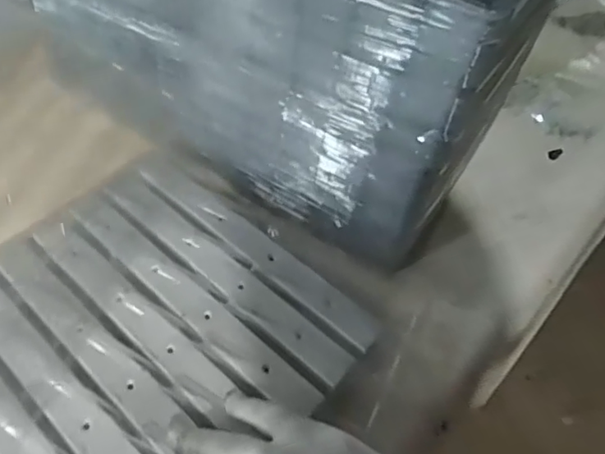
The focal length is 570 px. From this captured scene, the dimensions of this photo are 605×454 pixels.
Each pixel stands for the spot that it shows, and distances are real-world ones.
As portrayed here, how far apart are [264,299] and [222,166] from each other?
14.0cm

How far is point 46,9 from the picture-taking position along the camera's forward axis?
0.51 m

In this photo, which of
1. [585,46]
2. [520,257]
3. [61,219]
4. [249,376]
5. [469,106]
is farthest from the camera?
[585,46]

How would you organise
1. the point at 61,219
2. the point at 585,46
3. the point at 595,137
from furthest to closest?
1. the point at 585,46
2. the point at 595,137
3. the point at 61,219

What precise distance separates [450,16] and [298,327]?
248 mm

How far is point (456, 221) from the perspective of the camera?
22.32 inches

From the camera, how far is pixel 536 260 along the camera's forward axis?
0.55 metres

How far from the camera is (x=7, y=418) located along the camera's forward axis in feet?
1.21

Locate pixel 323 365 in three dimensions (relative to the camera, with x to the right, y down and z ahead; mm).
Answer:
(11, 99, 440)

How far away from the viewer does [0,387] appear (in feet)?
1.25

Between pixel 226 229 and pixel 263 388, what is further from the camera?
pixel 226 229

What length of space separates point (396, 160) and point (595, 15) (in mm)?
521

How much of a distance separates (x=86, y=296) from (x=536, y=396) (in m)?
1.08

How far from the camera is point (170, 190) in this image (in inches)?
20.17

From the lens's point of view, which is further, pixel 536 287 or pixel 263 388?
pixel 536 287

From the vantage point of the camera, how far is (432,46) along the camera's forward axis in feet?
1.18

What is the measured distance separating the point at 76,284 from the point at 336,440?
0.23m

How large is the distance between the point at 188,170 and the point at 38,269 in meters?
0.17

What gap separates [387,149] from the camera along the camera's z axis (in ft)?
1.41

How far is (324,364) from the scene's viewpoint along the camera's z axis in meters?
0.44

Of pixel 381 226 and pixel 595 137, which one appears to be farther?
pixel 595 137

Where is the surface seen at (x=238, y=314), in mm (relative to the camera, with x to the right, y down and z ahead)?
(-53, 67, 452)

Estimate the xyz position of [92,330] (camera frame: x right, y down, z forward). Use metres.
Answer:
(-0.161, 0.078, 0.418)
